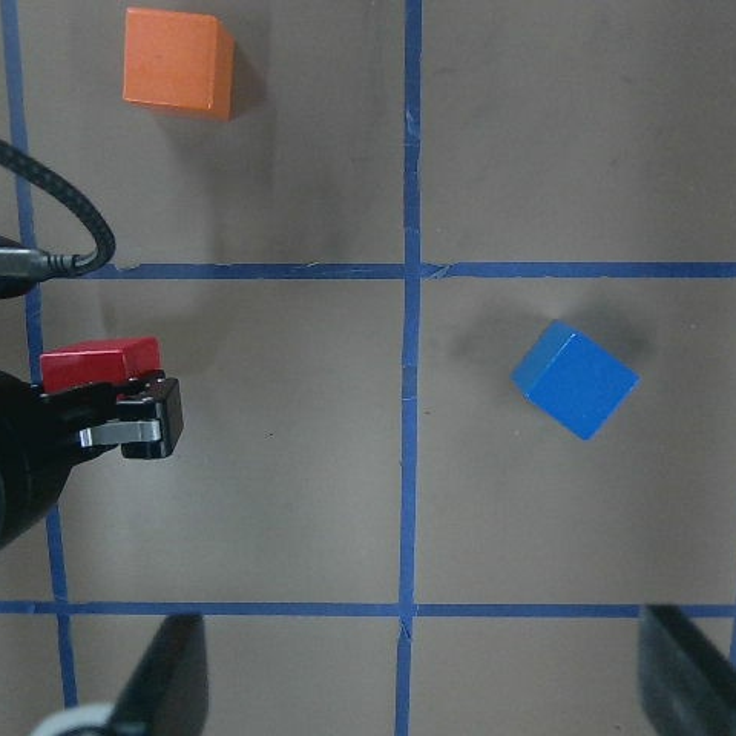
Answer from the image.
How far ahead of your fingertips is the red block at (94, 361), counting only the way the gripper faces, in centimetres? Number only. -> 20.1
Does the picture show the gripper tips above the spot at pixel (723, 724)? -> yes
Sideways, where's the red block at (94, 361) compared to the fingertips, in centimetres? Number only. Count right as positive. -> -14.8
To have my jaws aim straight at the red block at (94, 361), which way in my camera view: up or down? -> up
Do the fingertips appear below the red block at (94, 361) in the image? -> yes
